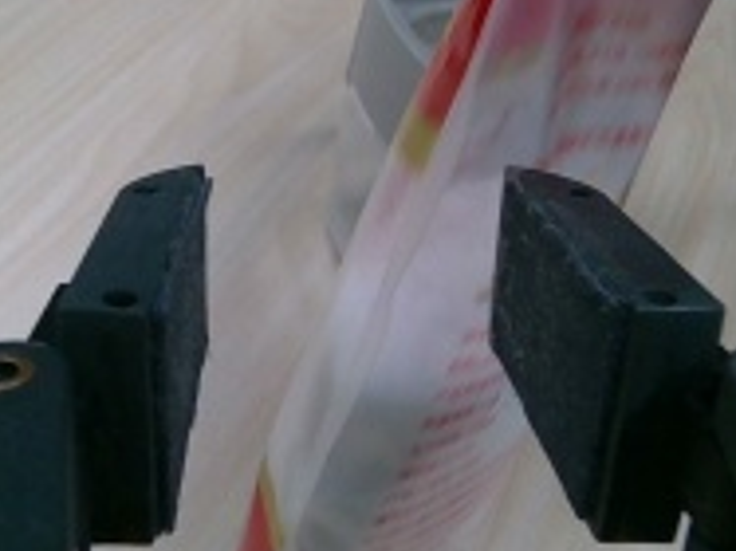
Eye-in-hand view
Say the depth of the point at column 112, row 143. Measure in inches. It's roughly 13.2 in from the lens.
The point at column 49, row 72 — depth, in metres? The camera is 0.359 m from the point at column 49, row 72.
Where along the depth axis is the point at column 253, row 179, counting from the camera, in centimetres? The camera is 33.7 cm from the point at column 253, row 179.
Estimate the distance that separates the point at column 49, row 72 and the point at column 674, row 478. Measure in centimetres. It comes to 33.7 cm.
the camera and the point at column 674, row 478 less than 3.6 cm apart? No
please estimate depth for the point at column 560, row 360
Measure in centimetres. Roughly 9.5 cm from the viewpoint.
